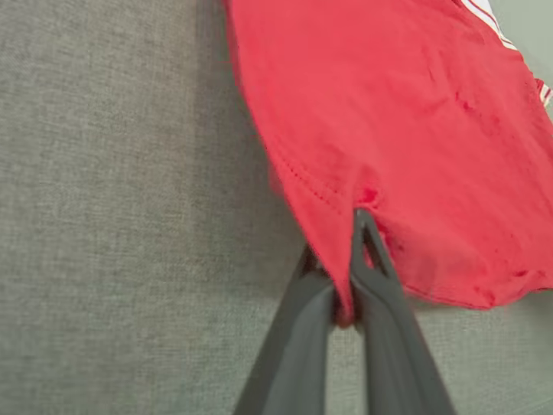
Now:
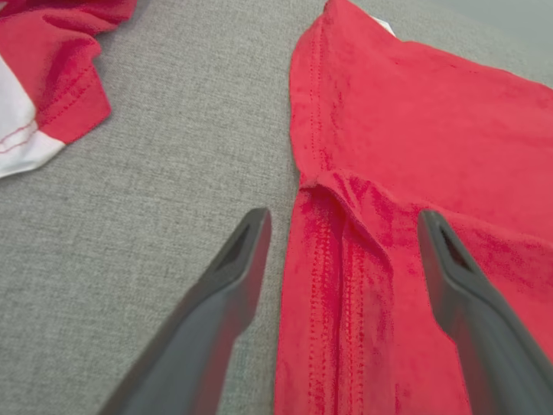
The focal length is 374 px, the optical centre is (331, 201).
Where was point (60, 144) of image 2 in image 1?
out of view
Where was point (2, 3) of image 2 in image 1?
out of view
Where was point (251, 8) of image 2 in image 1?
out of view
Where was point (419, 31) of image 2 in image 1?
out of view
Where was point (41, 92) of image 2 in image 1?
out of view
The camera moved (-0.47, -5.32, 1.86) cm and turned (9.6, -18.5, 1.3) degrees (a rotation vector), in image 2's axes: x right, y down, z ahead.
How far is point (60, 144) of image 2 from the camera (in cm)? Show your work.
Match in image 1: out of view, so can't triangulate
Depth by eye ≈ 14.6 cm
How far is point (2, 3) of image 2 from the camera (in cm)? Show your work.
Match in image 1: out of view, so can't triangulate
Depth by eye ≈ 14.4 cm
